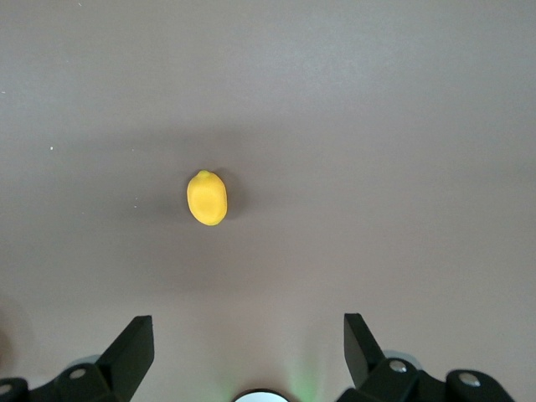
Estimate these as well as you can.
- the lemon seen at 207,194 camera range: 50.4 cm
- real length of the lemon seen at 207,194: 8.6 cm
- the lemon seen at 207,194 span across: 6.0 cm
